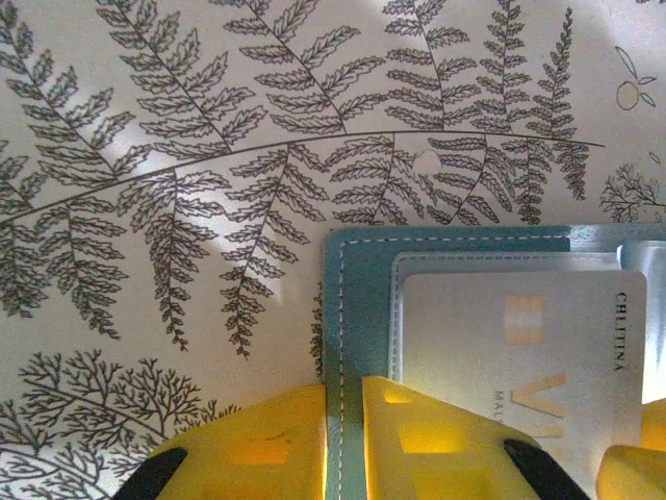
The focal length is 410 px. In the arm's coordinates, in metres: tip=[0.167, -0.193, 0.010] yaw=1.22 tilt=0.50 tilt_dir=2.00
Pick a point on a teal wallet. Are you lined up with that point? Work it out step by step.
Teal wallet: pixel (349, 313)
Spot straight below the gripper: (344, 399)
Error right in the picture ≈ 0.001 m
Error up in the picture ≈ 0.021 m
Picture right, in the arm's axes = (cos(yaw), sin(yaw)) = (cos(1.22), sin(1.22)) = (0.344, 0.939)
Picture up, in the arm's axes = (-sin(yaw), cos(yaw)) = (-0.939, 0.344)
Move = error right × picture right + error up × picture up = 0.001 × (0.344, 0.939) + 0.021 × (-0.939, 0.344) = (-0.019, 0.008) m
New position = tip + move = (0.167, -0.193) + (-0.019, 0.008) = (0.148, -0.185) m
Distance to move = √((-0.019)² + 0.008²) = 0.021 m
Lined up (within 0.02 m)? 0.021 ≥ 0.02, so no
